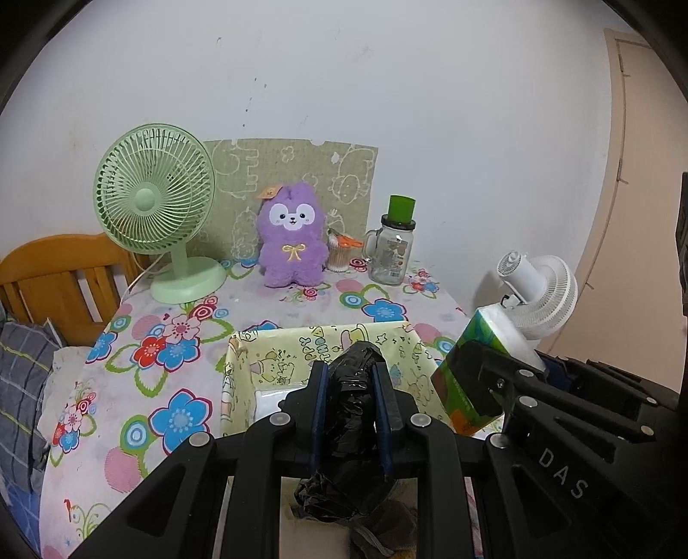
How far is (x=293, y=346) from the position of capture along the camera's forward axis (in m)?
0.264

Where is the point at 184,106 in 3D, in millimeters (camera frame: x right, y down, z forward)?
(-347, -415, 369)

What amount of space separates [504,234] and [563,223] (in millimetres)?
371

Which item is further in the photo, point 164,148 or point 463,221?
point 463,221

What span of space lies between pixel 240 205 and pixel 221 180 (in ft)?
0.247

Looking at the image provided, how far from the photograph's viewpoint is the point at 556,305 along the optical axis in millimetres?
576

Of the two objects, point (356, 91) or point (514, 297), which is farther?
point (514, 297)

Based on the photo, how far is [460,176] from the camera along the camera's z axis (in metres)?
0.609

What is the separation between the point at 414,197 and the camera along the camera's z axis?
61.9 cm

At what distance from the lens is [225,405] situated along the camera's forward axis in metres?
0.177

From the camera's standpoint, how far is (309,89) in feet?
1.395

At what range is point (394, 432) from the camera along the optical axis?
67 mm

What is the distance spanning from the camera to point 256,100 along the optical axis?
0.413m

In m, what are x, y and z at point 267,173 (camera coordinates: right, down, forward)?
(-0.173, -0.278, 0.514)

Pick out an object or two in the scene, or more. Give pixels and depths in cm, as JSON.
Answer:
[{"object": "yellow cartoon-print fabric box", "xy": [275, 352], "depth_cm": 26.2}]

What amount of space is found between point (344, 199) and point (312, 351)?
0.428 metres

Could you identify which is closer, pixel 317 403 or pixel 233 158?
pixel 317 403

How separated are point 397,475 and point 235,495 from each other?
4.3cm
